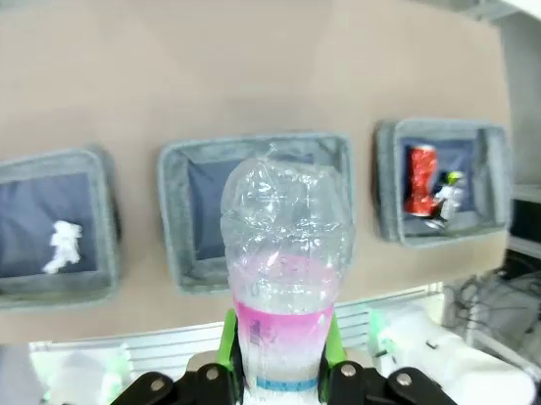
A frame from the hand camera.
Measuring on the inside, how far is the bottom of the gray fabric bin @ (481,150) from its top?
about 2.9 in

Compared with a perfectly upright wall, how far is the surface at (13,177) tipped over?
about 71°

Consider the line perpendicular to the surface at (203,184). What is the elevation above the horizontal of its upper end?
about 88°

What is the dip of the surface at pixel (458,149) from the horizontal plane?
about 1°

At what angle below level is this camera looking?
about 74°

